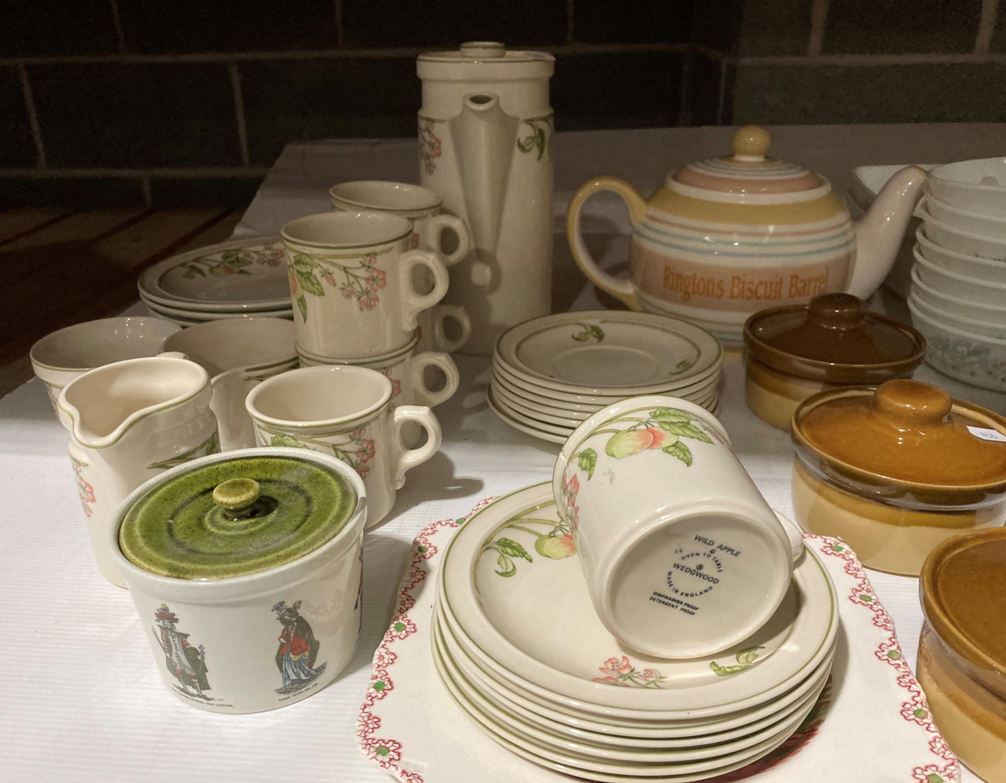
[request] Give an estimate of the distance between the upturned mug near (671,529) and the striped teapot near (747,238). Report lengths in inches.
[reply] They're about 14.2 inches apart.
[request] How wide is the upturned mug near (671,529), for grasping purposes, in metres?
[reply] Approximately 0.085 metres.
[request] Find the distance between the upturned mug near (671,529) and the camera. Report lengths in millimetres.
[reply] Its depth is about 552 millimetres.
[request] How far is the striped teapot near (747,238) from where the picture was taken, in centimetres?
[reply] Close to 86.1 centimetres.
